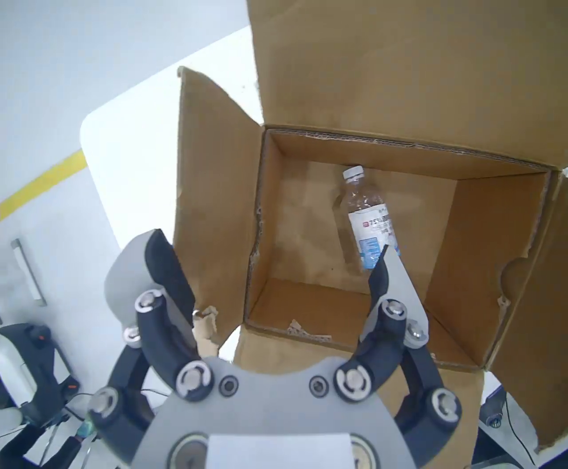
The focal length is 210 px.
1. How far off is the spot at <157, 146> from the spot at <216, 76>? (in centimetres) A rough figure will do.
17cm
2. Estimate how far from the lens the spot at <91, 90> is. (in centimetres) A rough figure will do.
106cm
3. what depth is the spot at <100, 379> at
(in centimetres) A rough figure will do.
135cm
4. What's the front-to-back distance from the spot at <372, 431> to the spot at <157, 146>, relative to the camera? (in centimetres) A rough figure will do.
36cm
